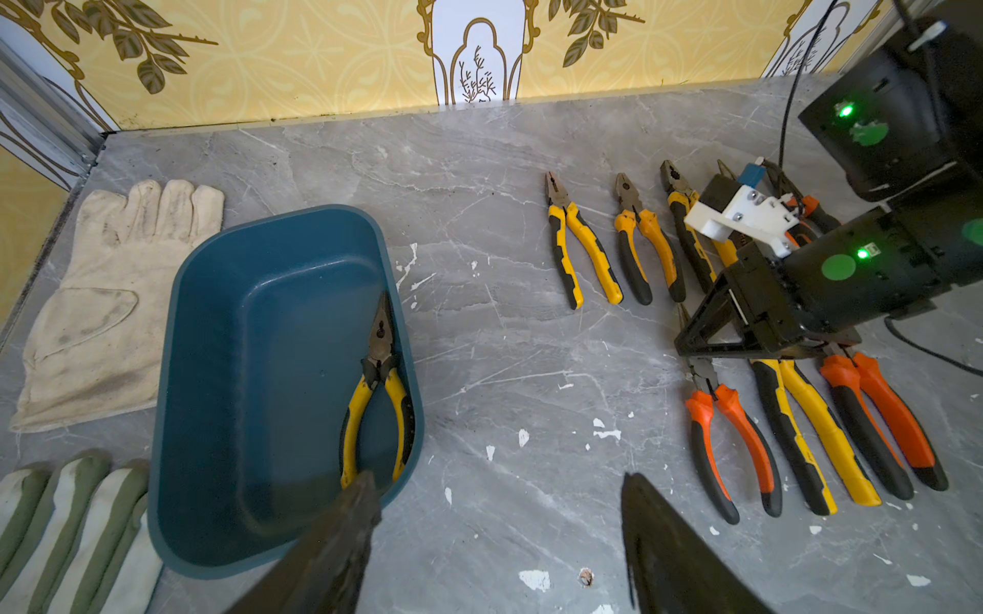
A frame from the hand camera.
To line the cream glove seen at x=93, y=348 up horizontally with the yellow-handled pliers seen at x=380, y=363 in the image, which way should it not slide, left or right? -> left
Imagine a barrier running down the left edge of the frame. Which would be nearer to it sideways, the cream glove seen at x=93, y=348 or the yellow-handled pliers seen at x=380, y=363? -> the cream glove
